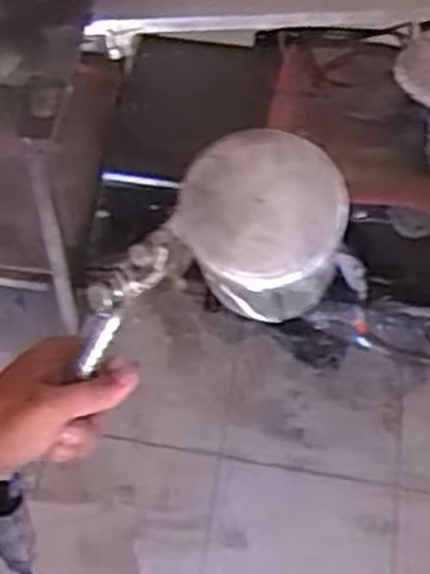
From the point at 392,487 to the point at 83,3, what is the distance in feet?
3.191

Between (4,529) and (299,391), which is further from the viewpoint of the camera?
(299,391)

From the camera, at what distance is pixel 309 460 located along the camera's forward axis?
1.593 metres

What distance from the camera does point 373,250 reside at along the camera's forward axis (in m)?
1.445

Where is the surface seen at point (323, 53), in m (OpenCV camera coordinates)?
(0.190, -0.409, 1.506)

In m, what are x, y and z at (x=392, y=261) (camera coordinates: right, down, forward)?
(0.294, -0.044, 1.471)

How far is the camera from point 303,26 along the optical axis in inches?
60.30

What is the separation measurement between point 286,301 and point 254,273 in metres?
0.055

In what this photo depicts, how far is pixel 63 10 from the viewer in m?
1.254

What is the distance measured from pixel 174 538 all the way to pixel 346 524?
0.971 feet

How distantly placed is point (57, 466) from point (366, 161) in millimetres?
756

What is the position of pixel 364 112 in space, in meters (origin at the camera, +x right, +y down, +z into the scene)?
(0.242, -0.284, 1.409)

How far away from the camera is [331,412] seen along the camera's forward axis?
1.638 metres

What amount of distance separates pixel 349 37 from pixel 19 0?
2.034 ft

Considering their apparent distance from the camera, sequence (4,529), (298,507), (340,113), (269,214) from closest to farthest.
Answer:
(269,214) → (4,529) → (340,113) → (298,507)

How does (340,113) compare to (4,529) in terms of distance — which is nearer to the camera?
(4,529)

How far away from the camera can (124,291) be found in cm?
50.0

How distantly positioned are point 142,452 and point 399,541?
46.2 centimetres

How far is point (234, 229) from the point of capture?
0.408 m

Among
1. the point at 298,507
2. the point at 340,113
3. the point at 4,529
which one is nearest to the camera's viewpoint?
the point at 4,529

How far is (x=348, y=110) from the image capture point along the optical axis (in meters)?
1.410

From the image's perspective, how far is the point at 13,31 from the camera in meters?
1.218

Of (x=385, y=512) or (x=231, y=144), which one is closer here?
(x=231, y=144)
